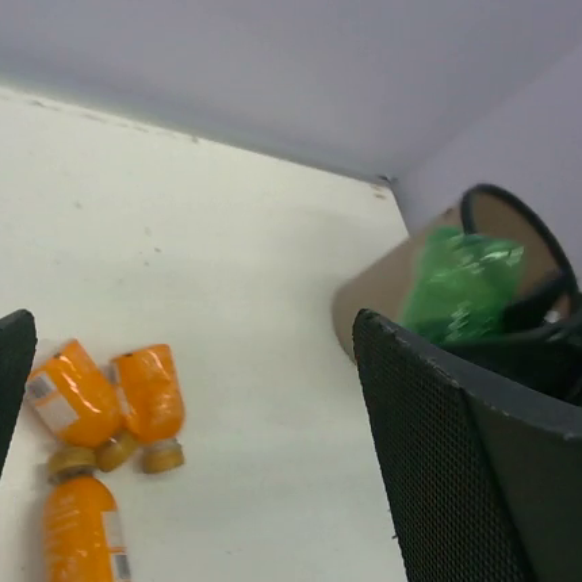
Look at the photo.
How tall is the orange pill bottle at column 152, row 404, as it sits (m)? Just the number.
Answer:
0.056
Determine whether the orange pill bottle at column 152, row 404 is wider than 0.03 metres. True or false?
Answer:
true
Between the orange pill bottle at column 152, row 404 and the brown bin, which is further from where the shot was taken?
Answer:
brown bin
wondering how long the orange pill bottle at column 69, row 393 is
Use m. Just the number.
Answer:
0.112
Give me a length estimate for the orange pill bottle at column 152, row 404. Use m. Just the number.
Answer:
0.113
